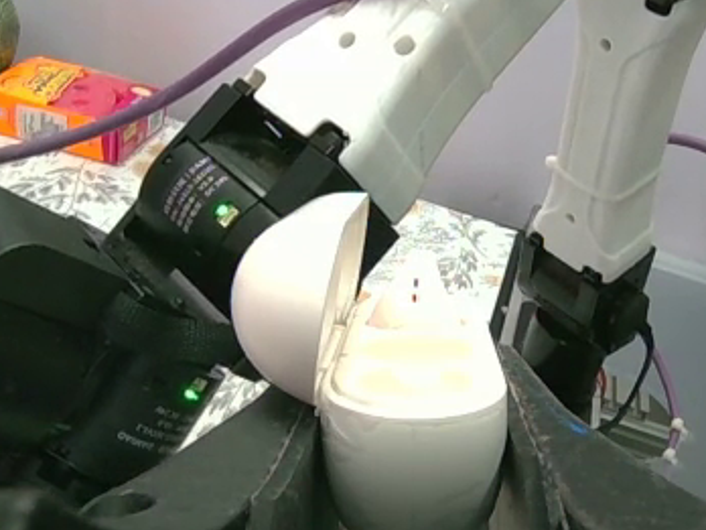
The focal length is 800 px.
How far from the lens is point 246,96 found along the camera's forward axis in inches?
11.14

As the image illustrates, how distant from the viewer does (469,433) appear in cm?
9.3

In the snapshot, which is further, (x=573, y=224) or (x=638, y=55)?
(x=573, y=224)

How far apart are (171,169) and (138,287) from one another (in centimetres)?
4.8

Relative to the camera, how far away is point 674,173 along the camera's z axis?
788mm

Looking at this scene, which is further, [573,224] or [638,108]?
[573,224]

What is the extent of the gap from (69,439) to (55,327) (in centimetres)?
4.1

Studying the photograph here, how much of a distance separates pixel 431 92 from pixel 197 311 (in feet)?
0.363

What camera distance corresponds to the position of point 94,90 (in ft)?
2.629

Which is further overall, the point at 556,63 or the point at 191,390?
the point at 556,63

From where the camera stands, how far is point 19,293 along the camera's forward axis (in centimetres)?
22.1

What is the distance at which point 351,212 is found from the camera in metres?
0.126

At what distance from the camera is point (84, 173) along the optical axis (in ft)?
2.448

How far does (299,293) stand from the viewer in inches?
3.94

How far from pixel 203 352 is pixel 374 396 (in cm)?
17.8

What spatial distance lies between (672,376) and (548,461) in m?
0.623

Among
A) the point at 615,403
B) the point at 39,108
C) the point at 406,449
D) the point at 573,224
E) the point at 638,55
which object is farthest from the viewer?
the point at 39,108

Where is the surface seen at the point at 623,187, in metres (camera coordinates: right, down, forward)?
(0.158, -0.045, 0.451)

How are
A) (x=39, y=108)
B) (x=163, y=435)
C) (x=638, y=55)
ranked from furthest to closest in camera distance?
(x=39, y=108) → (x=638, y=55) → (x=163, y=435)

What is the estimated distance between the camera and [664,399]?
24.58 inches

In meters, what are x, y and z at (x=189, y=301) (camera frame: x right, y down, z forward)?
(-0.054, 0.012, 0.274)

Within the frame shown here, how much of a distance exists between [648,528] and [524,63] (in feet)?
2.504

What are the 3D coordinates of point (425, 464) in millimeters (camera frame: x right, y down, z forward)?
(8, 23, 92)
